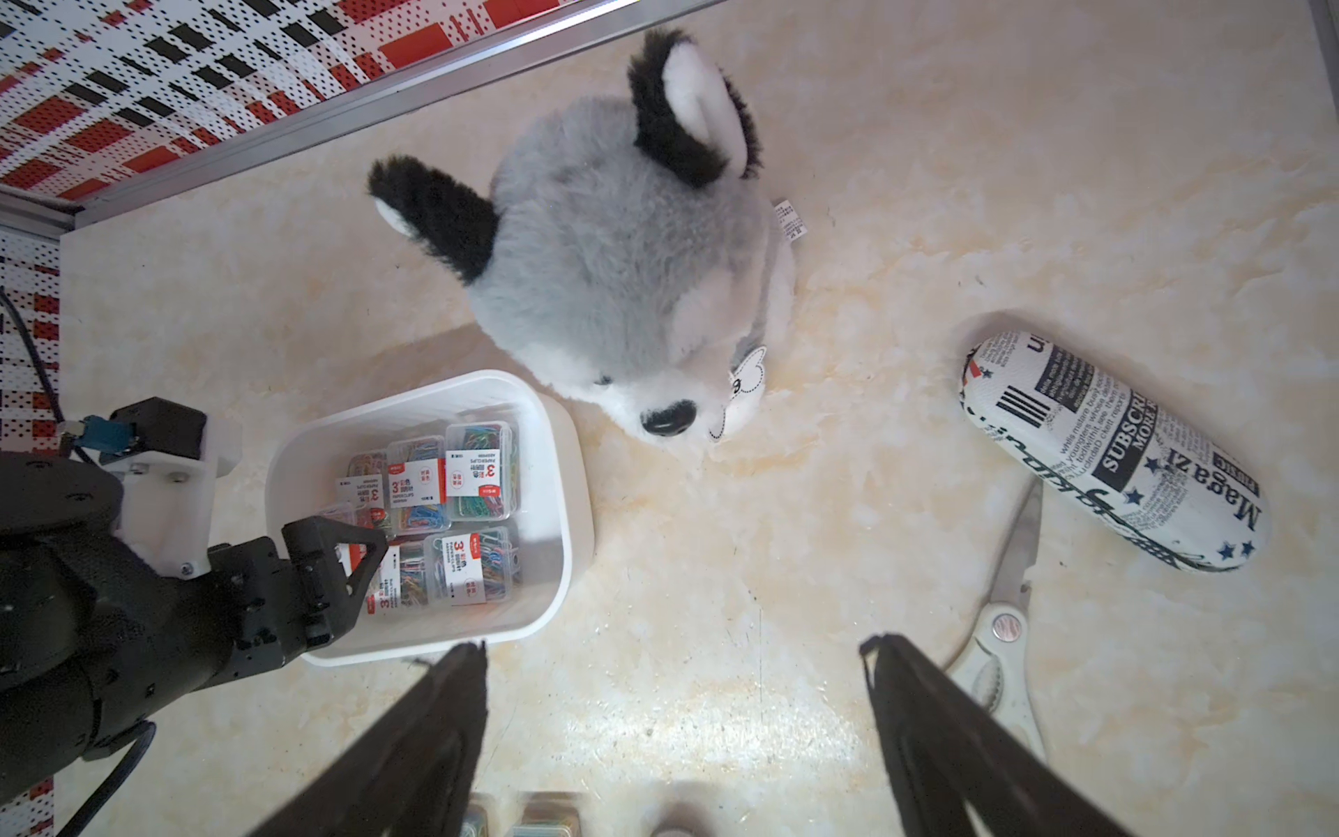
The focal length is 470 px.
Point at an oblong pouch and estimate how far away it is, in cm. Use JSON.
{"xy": [1107, 449], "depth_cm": 25.3}
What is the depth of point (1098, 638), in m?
0.278
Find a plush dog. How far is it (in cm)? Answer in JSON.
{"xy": [617, 254], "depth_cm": 13.7}
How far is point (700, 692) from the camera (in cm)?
33.3
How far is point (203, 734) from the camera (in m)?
0.442
